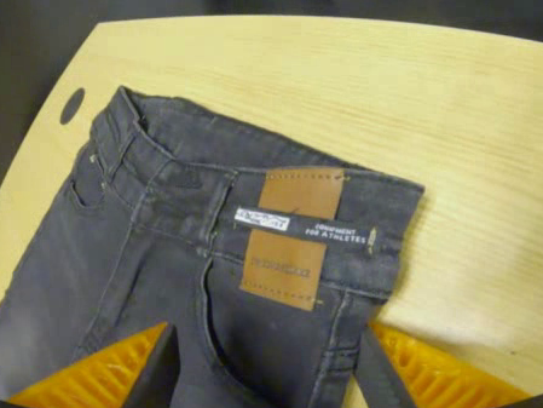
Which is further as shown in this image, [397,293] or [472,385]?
[397,293]

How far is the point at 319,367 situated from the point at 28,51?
0.587 metres

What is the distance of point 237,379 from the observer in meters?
0.156

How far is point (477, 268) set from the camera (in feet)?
0.417

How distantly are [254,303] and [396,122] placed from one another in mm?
110

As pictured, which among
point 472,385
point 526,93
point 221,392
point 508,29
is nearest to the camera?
point 472,385

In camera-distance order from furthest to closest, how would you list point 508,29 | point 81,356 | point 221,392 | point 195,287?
point 508,29, point 81,356, point 195,287, point 221,392

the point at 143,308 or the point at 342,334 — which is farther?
the point at 143,308

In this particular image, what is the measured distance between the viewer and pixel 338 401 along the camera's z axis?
130mm

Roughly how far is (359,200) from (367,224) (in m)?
0.011

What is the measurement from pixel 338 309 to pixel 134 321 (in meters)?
0.127

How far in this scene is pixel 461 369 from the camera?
99 mm

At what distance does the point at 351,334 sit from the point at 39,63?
1.932ft

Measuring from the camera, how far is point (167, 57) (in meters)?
0.315

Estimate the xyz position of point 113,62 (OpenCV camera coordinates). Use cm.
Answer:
(-18.4, -18.3, 39.2)

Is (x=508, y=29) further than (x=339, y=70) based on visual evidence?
Yes

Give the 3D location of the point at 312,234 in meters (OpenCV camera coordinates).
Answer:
(0.015, 0.013, 0.144)

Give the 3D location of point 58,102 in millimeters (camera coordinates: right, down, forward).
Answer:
(-299, -156, 465)

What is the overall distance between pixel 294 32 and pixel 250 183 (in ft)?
0.428

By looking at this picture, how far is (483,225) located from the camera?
0.131m

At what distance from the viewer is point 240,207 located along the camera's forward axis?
175 millimetres

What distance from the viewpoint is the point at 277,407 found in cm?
14.2

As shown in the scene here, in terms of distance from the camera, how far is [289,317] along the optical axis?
5.75 inches
